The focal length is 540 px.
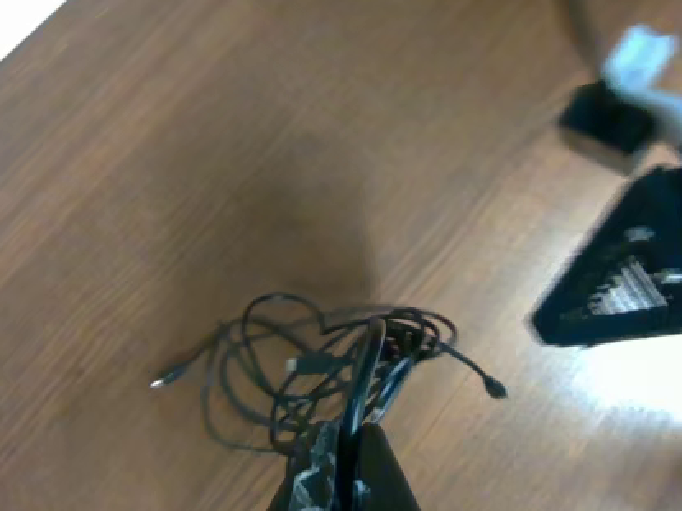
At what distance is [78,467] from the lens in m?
0.407

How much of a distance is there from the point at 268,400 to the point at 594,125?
304 millimetres

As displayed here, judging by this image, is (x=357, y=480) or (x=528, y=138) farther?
(x=528, y=138)

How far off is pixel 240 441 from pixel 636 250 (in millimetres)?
318

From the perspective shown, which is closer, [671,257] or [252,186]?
[671,257]

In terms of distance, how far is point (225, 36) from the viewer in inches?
19.43

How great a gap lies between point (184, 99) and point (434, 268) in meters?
0.265

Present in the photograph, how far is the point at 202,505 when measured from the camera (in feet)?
1.324

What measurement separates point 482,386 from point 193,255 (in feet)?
0.856

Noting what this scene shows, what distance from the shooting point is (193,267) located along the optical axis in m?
0.444

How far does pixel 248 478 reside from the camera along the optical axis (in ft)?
1.341

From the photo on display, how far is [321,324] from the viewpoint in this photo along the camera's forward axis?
437mm

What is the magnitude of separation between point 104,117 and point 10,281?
15.8 cm

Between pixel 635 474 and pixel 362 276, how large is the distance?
0.896 ft

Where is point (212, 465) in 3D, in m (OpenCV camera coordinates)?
(-0.098, 0.161, 0.410)

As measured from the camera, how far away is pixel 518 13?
1.678 feet

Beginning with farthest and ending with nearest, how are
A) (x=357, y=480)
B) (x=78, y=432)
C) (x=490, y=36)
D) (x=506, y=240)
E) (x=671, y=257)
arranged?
(x=490, y=36), (x=506, y=240), (x=78, y=432), (x=671, y=257), (x=357, y=480)

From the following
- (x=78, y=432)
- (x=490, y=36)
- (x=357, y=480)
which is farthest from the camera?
(x=490, y=36)

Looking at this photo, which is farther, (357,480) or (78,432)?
(78,432)

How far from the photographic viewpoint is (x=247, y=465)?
0.411 m

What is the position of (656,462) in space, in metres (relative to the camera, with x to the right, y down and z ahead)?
(0.258, 0.169, 0.421)

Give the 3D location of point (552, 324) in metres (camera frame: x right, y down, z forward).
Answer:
(0.096, 0.031, 0.239)

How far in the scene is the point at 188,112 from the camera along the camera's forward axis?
1.558 ft
